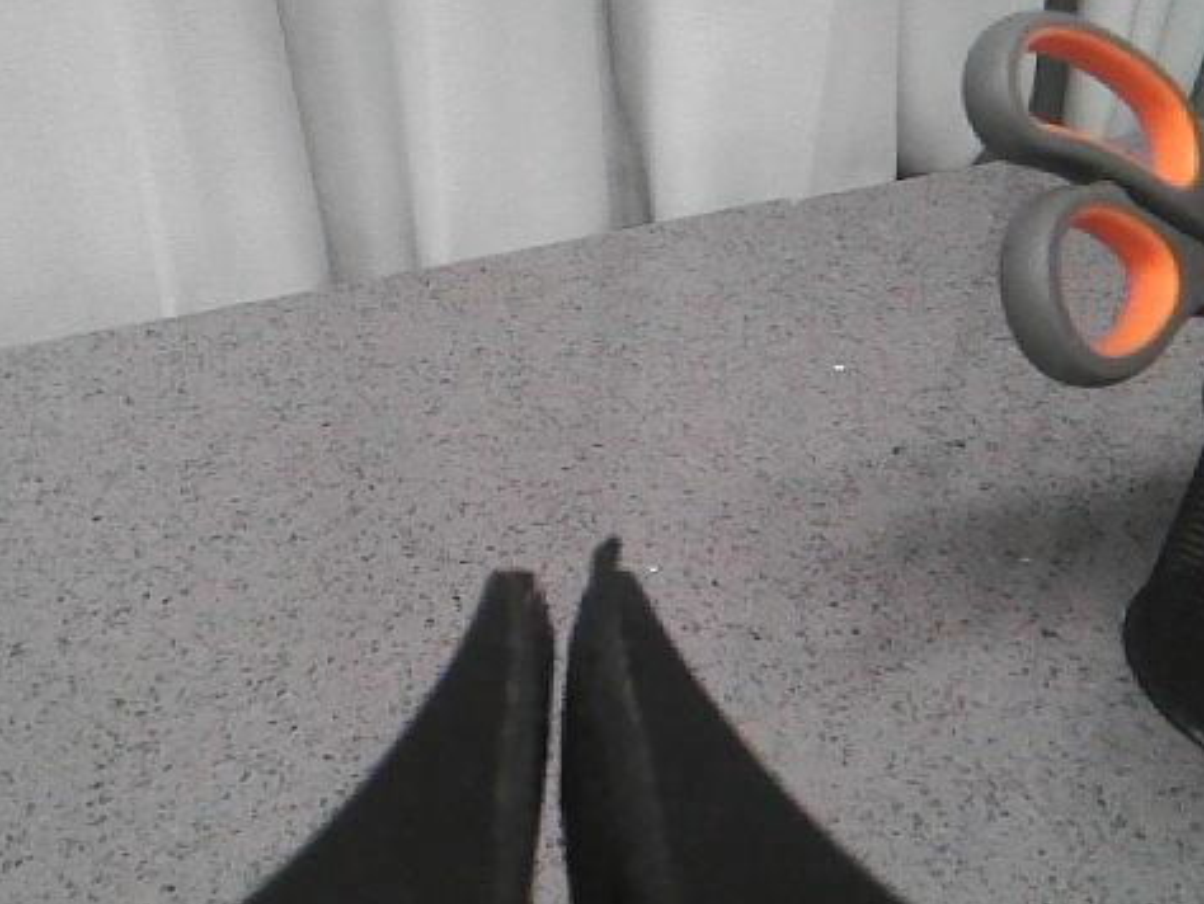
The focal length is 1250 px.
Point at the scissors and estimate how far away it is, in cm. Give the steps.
Pixel: (1190, 247)
Opposite edges: (1011, 15), (1170, 336)
Apparent size = √((1170 - 1011)² + (336 - 15)²) = 358 px
Real size ≈ 7.1 cm
Depth = focal length · real size / apparent size = 1250 · 7.1 / 358 = 24.8 cm
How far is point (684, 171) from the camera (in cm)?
57.9
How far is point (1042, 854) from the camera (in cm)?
32.6
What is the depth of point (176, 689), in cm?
36.8
